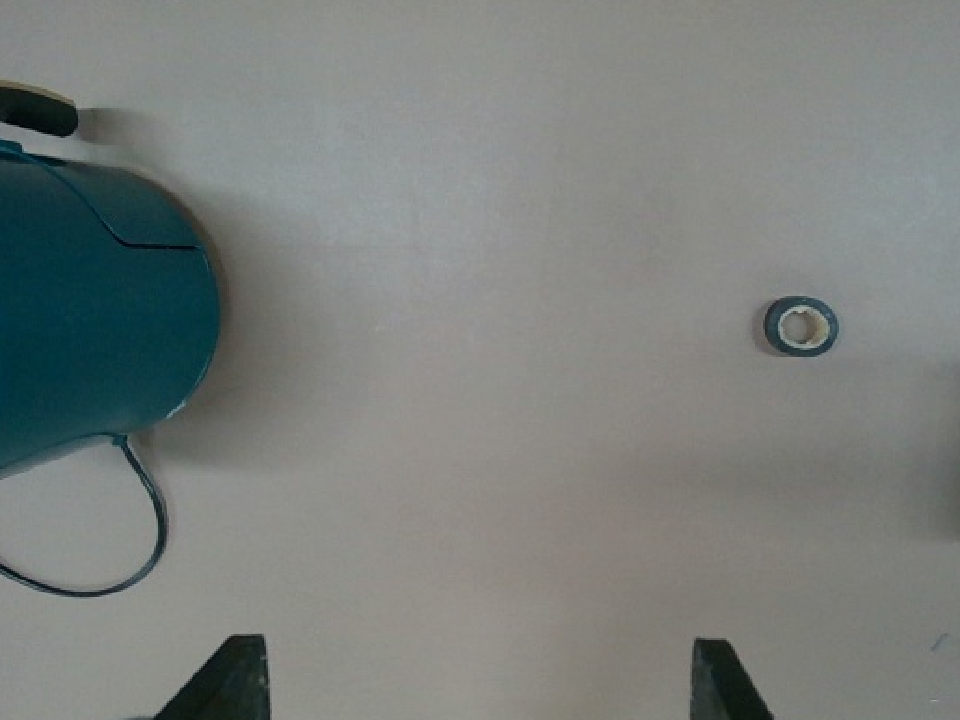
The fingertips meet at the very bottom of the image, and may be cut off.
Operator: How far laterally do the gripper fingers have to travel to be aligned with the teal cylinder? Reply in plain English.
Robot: Just about 26.5 centimeters to the left.
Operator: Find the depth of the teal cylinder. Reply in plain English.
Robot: About 43.2 centimeters from the camera.
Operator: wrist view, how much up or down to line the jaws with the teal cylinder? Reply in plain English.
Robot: A correction of 11.6 centimeters up.
